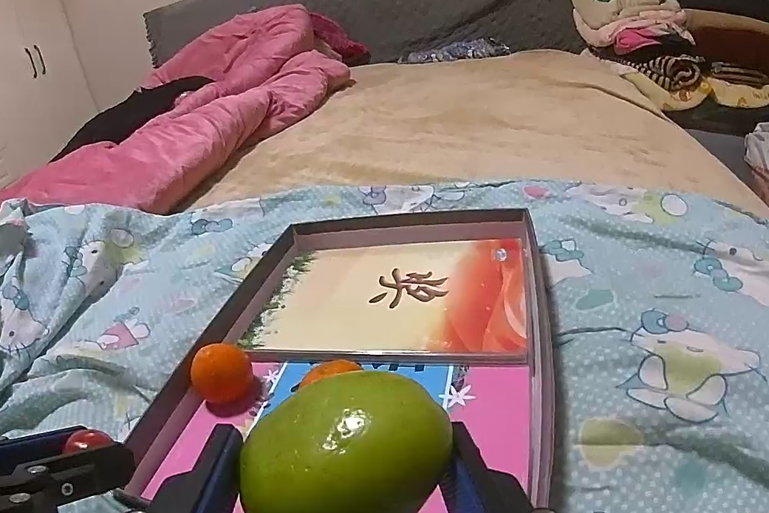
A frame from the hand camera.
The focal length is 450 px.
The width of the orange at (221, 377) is 40 mm.
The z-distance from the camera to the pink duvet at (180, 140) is 729 mm.
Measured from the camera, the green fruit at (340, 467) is 91 mm away.
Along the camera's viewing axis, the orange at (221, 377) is 276 mm out.
